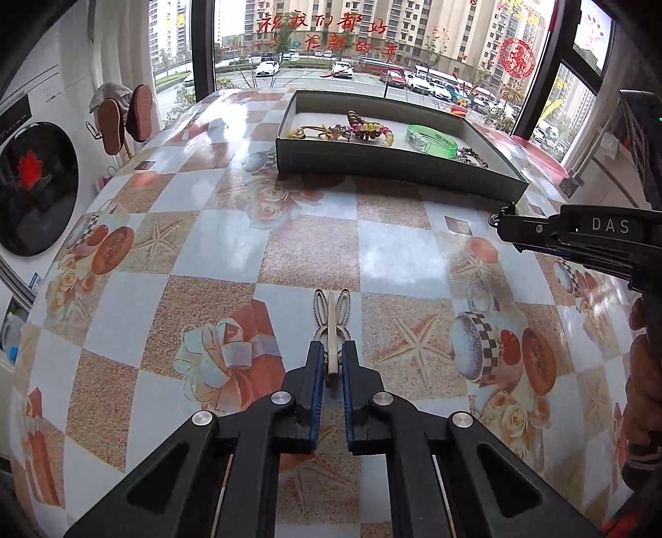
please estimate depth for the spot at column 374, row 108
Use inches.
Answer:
The camera is 13.0 in from the spot at column 374, row 108.
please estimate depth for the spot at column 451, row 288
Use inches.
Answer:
The camera is 6.5 in from the spot at column 451, row 288.
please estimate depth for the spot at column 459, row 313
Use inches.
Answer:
The camera is 6.1 in from the spot at column 459, row 313.
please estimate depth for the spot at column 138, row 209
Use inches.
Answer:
The camera is 7.1 in from the spot at column 138, row 209.
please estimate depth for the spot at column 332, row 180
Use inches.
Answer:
The camera is 8.7 in from the spot at column 332, row 180.
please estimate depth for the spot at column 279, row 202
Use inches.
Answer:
The camera is 7.7 in from the spot at column 279, row 202.
